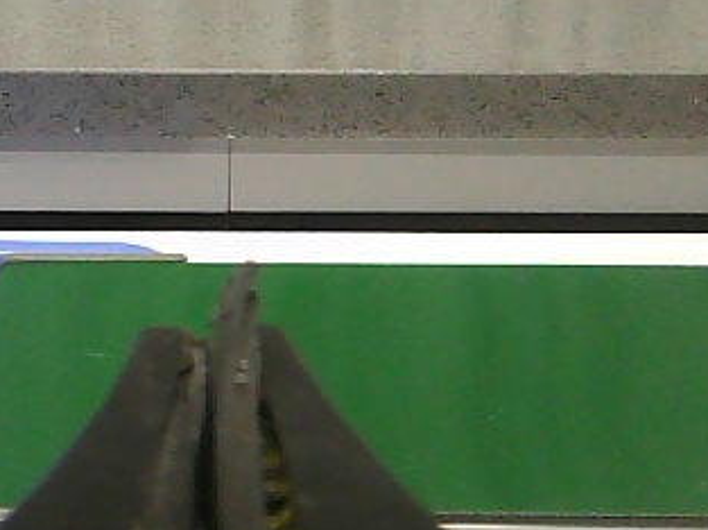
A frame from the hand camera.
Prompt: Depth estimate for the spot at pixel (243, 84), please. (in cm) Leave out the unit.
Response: 59.4

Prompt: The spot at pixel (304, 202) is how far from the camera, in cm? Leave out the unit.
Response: 64.1

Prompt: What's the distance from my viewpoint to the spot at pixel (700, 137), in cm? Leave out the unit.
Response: 64.1

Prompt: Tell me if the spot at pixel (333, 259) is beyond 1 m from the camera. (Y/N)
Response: N

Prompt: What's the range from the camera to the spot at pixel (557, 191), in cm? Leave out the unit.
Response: 65.6

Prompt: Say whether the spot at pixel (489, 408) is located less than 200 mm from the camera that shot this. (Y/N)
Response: N

